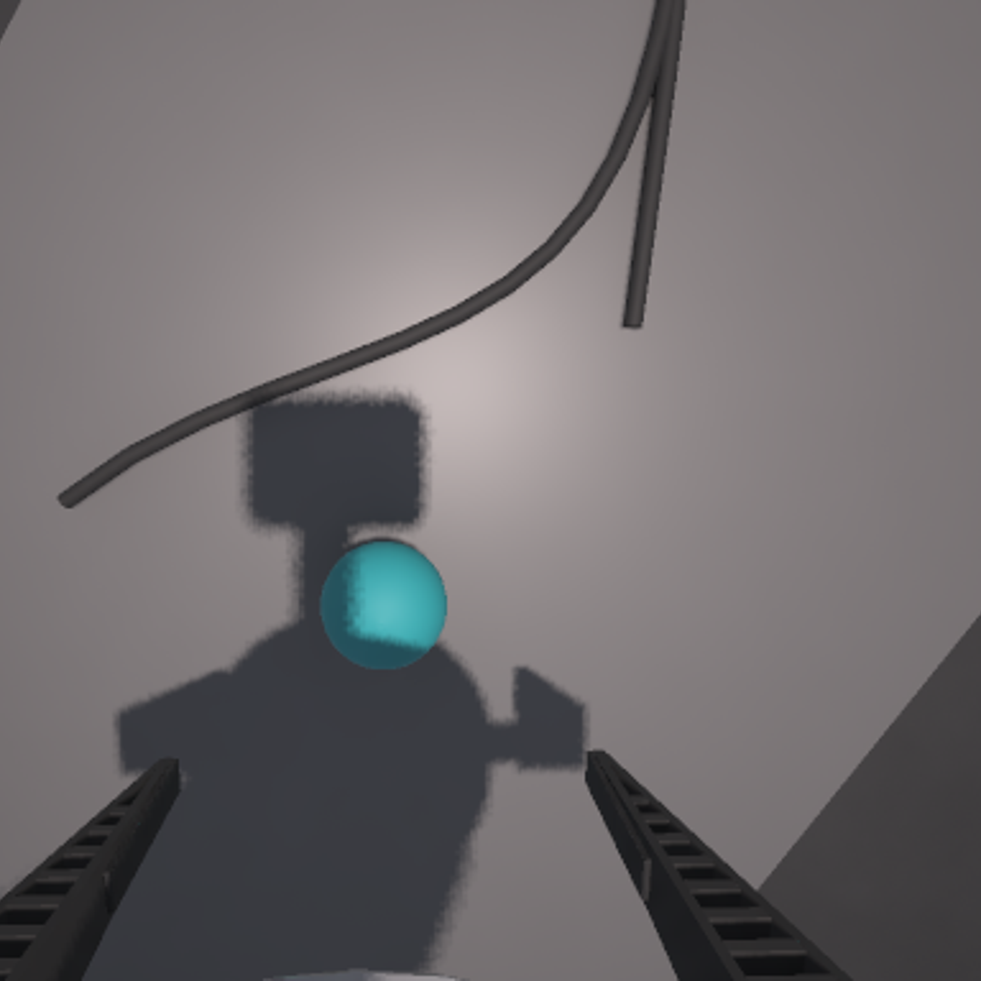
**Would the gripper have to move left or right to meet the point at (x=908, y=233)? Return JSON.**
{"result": "right"}

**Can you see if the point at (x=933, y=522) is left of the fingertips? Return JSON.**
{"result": false}

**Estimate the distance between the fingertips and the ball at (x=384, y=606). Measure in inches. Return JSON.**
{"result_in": 2}

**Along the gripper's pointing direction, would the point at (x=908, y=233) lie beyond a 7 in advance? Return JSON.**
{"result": false}

